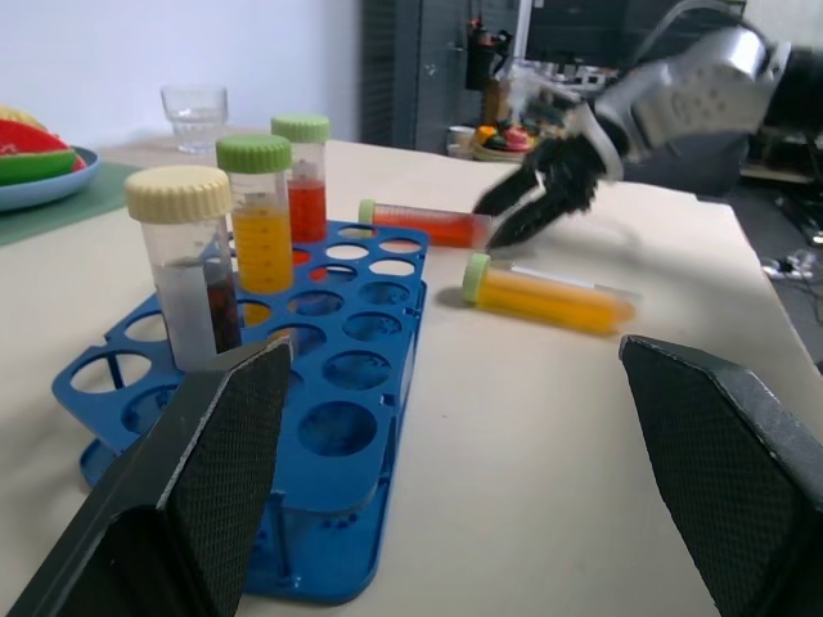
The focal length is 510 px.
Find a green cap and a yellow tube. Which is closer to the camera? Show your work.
Green cap: at (241, 153), depth: about 23.1 cm
Yellow tube: at (518, 295), depth: about 35.2 cm
Compare the depths: 23.1 < 35.2
Closer: green cap
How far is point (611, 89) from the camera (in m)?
0.411
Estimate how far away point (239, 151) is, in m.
0.231
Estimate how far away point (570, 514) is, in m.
0.209
